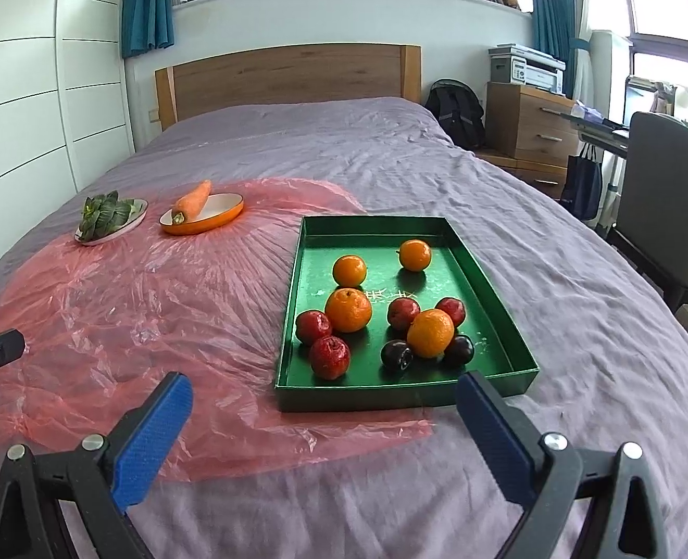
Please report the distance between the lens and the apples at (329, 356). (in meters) 0.255
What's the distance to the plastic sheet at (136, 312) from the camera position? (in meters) 0.326
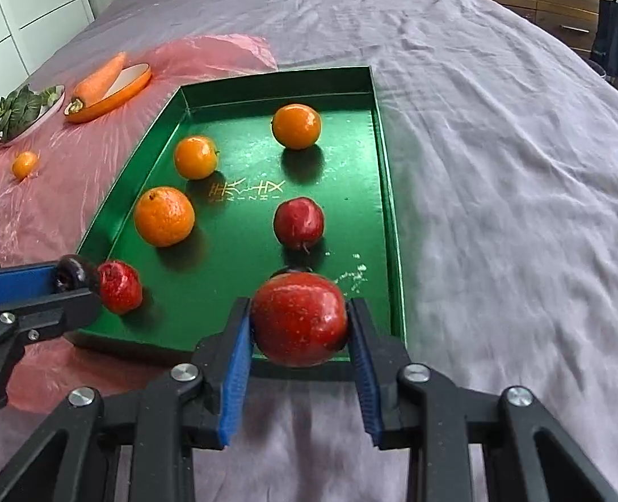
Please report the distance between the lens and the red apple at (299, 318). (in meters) 0.107
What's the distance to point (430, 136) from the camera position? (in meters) 0.276
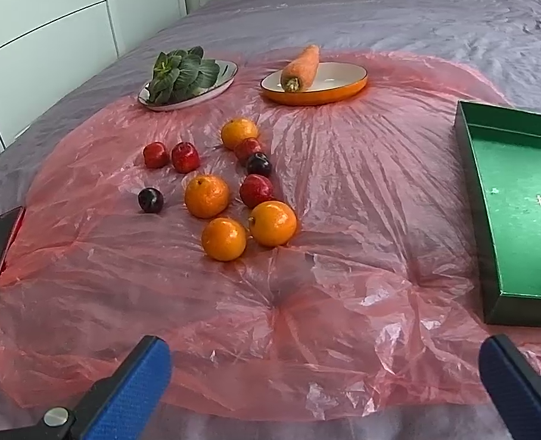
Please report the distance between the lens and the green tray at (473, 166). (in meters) 0.303
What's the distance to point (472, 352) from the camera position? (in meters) 0.181
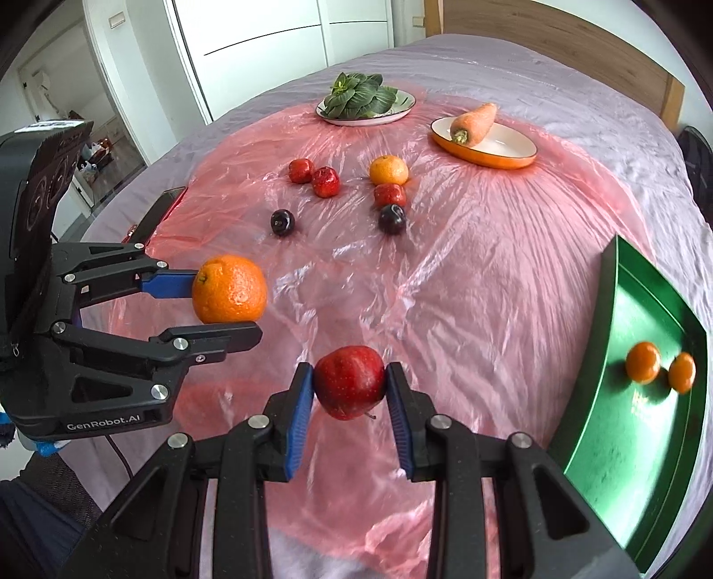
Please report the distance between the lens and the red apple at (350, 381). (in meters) 0.106
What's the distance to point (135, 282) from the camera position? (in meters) 0.128
